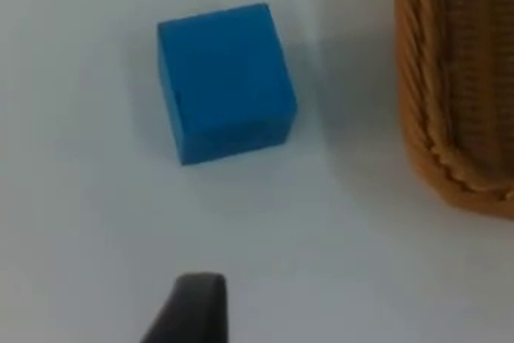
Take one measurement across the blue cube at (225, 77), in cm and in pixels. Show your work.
Real span ≈ 6.4 cm
Edge pixels: (210, 12), (243, 152)
Span in the image = √((243 - 210)² + (152 - 12)²) = 144 px
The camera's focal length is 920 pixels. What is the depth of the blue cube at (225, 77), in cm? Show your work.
Depth = focal length × real span / span in the image = 920 × 6.4 / 144 = 40.9 cm
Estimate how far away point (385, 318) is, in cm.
39.0
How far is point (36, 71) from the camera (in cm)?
42.4
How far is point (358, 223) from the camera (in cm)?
40.6
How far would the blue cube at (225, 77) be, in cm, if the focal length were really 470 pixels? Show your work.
Depth = focal length × real span / span in the image = 470 × 6.4 / 144 = 20.9 cm
